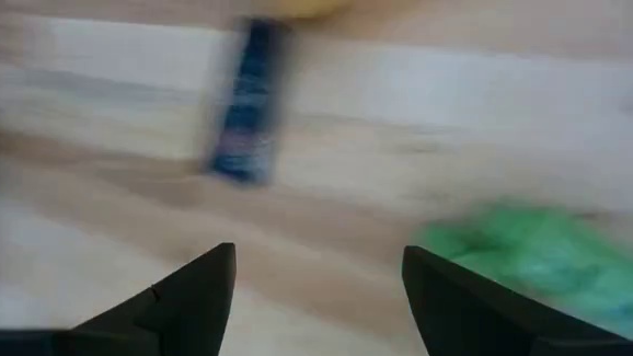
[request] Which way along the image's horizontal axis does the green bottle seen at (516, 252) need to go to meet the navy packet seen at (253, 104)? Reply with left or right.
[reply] left
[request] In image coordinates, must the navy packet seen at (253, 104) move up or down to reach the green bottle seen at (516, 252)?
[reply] down
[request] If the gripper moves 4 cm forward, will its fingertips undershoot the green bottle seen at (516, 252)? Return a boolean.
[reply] true
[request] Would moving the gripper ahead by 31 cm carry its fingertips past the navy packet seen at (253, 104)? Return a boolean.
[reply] true
